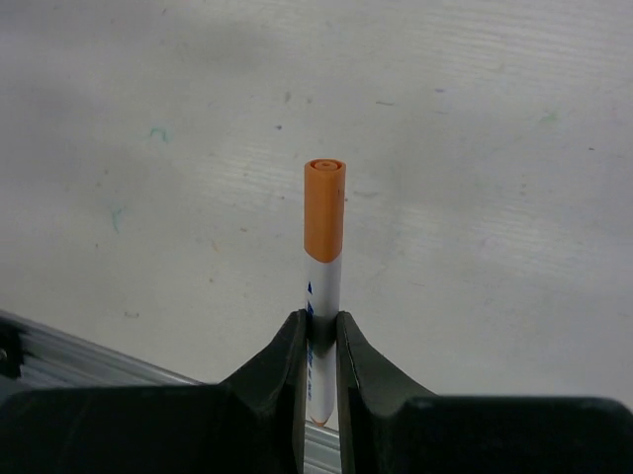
The orange cap at pixel 323,193 — how long is it?
A: 0.050 m
B: 0.032 m
C: 0.079 m
Answer: B
Width of the orange cap at pixel 323,193 please. In metres, please.
Answer: 0.012 m
I want to know how far the orange cap at pixel 323,193 is from the camera.
A: 0.112 m
B: 0.180 m
Answer: A
